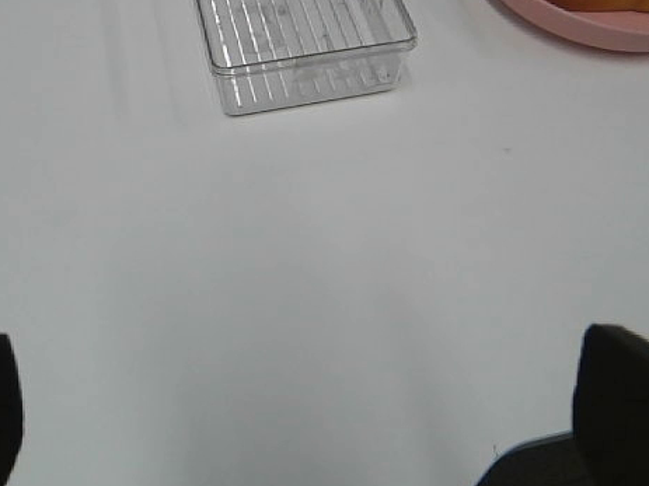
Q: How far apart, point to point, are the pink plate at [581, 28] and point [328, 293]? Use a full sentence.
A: The direct distance between the pink plate at [581, 28] and point [328, 293] works out to 10.6 in.
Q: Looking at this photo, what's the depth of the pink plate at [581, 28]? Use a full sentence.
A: The camera is separated from the pink plate at [581, 28] by 19.2 in.
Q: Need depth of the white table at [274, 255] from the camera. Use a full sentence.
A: The range from the camera to the white table at [274, 255] is 15.8 in.
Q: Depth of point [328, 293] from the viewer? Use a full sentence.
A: Looking through the camera, point [328, 293] is about 15.4 in away.
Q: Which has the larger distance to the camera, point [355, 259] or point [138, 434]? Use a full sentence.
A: Of the two, point [355, 259] and point [138, 434], the farther is point [355, 259].
